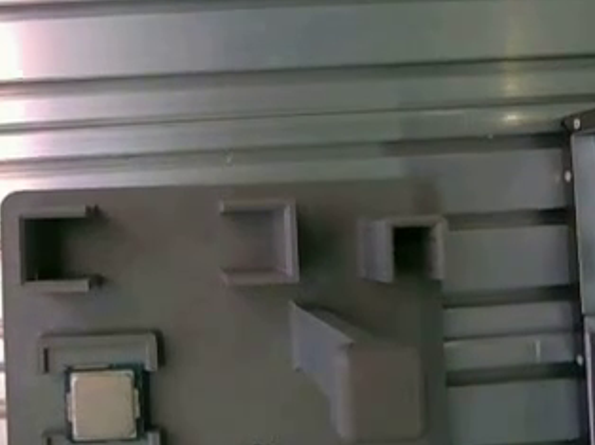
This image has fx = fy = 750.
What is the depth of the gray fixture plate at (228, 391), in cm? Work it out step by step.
Actual size ≈ 21.8 cm
Edges: (6, 378), (443, 358)
Apparent size = √((443 - 6)² + (378 - 358)²) = 437 px
Depth = focal length × actual size / apparent size = 750 × 21.8 / 437 = 37.4 cm
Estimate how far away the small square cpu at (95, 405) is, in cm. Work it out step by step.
Actual size ≈ 3.6 cm
Edges: (67, 405), (143, 405)
Apparent size = 143 - 67 = 76 px
Depth = focal length × actual size / apparent size = 750 × 3.6 / 76 = 35.5 cm
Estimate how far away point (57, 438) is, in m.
0.359
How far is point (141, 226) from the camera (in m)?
0.373
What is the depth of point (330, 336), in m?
0.290
